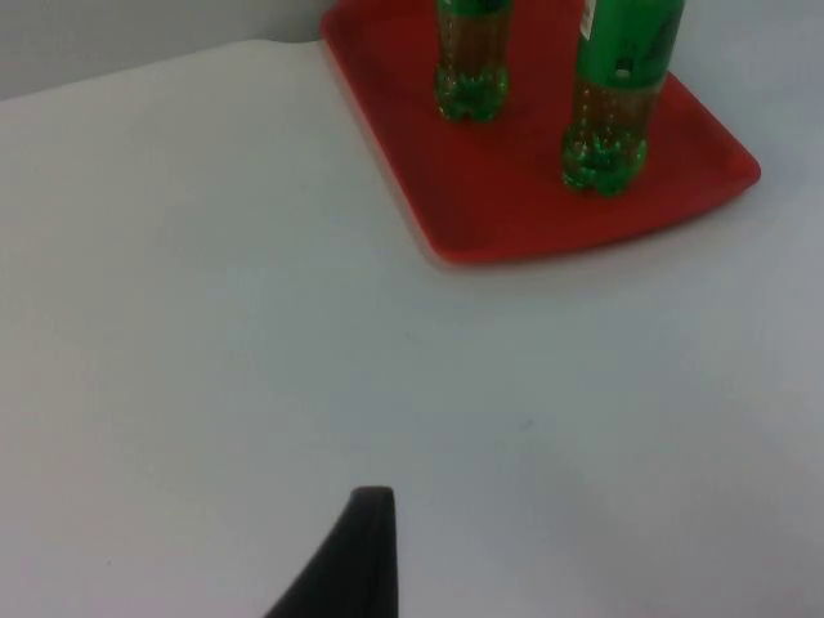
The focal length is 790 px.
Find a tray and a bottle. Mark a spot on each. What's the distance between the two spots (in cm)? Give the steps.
Tray: pixel (491, 200), depth ≈ 58.2 cm
Bottle: pixel (627, 35), depth ≈ 48.4 cm
Gap in the image plane ≈ 11.2 cm
Depth gap = 58.2 - 48.4 = 9.8 cm
Total distance = sqrt(gap in the image plane^2 + depth gap^2) = sqrt(11.2^2 + 9.8^2) = 14.9 cm
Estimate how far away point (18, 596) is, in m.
0.40
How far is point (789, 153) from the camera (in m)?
0.62
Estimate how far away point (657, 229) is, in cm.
56.6
